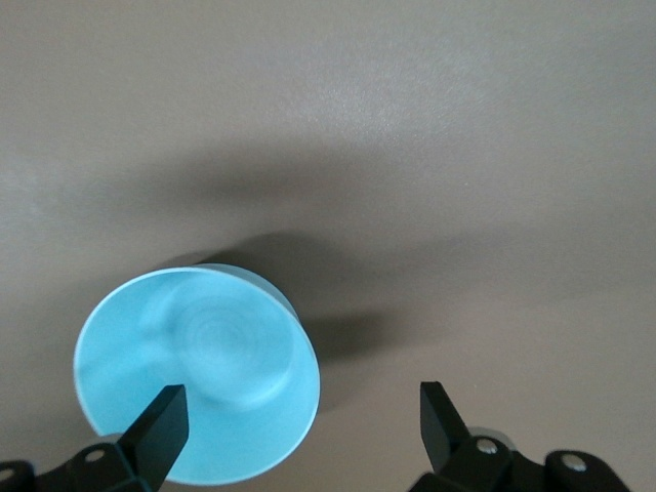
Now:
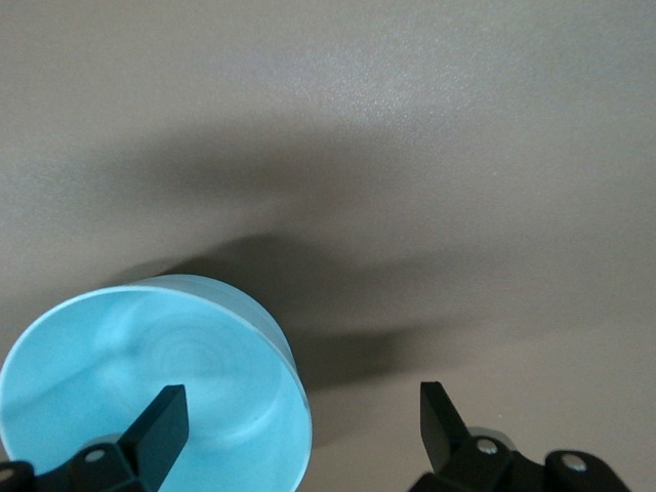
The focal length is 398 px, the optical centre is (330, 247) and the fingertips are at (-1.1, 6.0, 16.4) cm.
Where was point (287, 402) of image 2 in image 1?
[298, 371]
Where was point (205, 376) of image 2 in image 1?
[230, 349]
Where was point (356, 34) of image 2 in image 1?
[355, 74]
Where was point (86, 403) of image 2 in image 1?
[136, 374]
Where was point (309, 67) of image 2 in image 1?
[318, 100]
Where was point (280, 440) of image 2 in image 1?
[289, 404]
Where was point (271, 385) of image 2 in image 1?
[284, 358]
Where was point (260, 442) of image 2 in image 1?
[273, 406]
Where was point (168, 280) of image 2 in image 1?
[202, 266]
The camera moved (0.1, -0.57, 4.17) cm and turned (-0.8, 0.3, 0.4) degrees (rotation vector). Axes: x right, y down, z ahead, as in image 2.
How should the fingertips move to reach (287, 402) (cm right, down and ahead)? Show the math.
Match in image 1: (298, 371)
Lens distortion: small
Without the rotation = (298, 371) rotated by (0.8, -0.3, -0.4) degrees = (297, 365)
Parallax in y = 365 − 402 = -37 px
Pixels from centre = 365 − 247 = 118 px
Depth = (focal length × move down − pixels from centre × move ahead) ÷ parallax = (398 × (-0.57) − 118 × 4.17) ÷ (-37) = (-226.86 − 492.06) ÷ (-37) = -718.92 ÷ (-37) = 19.4 cm
Right of the camera = (x − centre x) × depth ÷ focal length = (287 − 330) × 19.4 ÷ 398 = -2.1 cm
Down from the camera = (y − centre y) × depth ÷ focal length = (402 − 247) × 19.4 ÷ 398 = 7.6 cm
From the fingertips = (right, down, depth) − fingertips = (-2.1, 7.6, 19.4) − (-1.1, 6.0, 16.4) = (-1.0, 1.6, 3.0) cm
Would closing now pinch that exact spot? no
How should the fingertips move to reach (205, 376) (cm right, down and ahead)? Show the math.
Match in image 1: (230, 349)
Lens distortion: small
Without the rotation = (230, 349) rotated by (0.8, -0.3, -0.4) degrees = (229, 344)
Parallax in y = 344 − 376 = -32 px
Pixels from centre = 344 − 247 = 97 px
Depth = (focal length × move down − pixels from centre × move ahead) ÷ parallax = (398 × (-0.57) − 97 × 4.17) ÷ (-32) = (-226.86 − 404.49) ÷ (-32) = -631.35 ÷ (-32) = 19.7 cm
Right of the camera = (x − centre x) × depth ÷ focal length = (205 − 330) × 19.7 ÷ 398 = -6.2 cm
Down from the camera = (y − centre y) × depth ÷ focal length = (376 − 247) × 19.7 ÷ 398 = 6.4 cm
From the fingertips = (right, down, depth) − fingertips = (-6.2, 6.4, 19.7) − (-1.1, 6.0, 16.4) = (-5.1, 0.4, 3.3) cm
Would closing now pinch that exact spot? no
